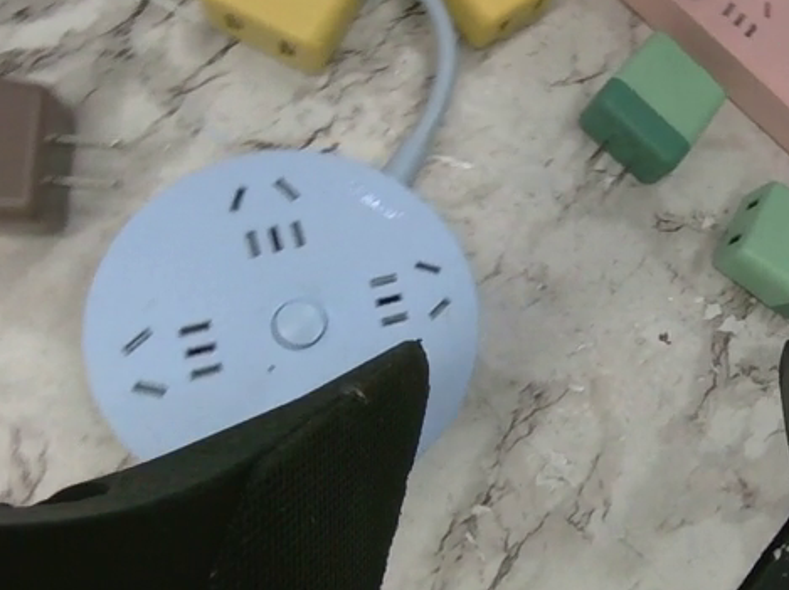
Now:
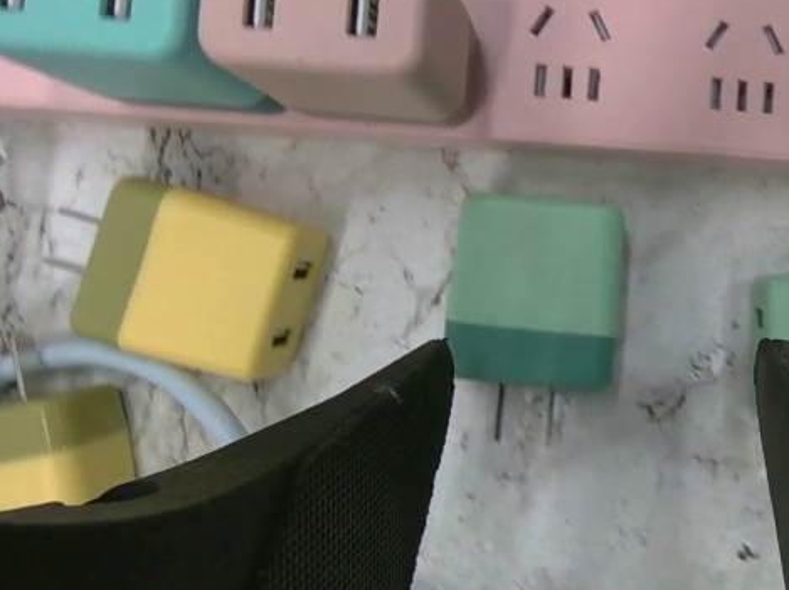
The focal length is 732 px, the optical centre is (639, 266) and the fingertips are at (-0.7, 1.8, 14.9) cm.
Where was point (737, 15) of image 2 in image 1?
out of view
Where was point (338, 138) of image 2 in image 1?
out of view
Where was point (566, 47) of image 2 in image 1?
[747, 6]
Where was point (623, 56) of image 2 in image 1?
[769, 30]
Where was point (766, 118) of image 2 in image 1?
out of view
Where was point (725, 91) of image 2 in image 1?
out of view
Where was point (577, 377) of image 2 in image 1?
[658, 153]
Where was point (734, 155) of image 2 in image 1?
out of view
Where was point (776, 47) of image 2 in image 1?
out of view
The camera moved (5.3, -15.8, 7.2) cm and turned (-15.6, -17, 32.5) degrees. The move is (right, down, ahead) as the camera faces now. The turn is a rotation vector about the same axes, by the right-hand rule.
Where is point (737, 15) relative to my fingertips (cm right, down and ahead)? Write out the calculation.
Match in image 1: out of view, so can't triangulate
Depth ≈ 17.5 cm
Right of the camera = (x - centre x) × depth / focal length = (737 - 639) × 17.5 / 732 = 2.3 cm
Down from the camera = (y - centre y) × depth / focal length = (15 - 266) × 17.5 / 732 = -6.0 cm
Offset = (right, down, depth) - fingertips = (2.3, -6.0, 17.5) - (-0.7, 1.8, 14.9) = (3.0, -7.8, 2.6) cm
If I closed now, would that point be between the fingertips? no
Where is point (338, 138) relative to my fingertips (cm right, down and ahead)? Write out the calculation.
Match in image 1: out of view, so can't triangulate
Depth ≈ 18.4 cm
Right of the camera = (x - centre x) × depth / focal length = (338 - 639) × 18.4 / 732 = -7.6 cm
Down from the camera = (y - centre y) × depth / focal length = (138 - 266) × 18.4 / 732 = -3.2 cm
Offset = (right, down, depth) - fingertips = (-7.6, -3.2, 18.4) - (-0.7, 1.8, 14.9) = (-6.9, -5.0, 3.5) cm
If I closed now, would that point be between the fingertips? no
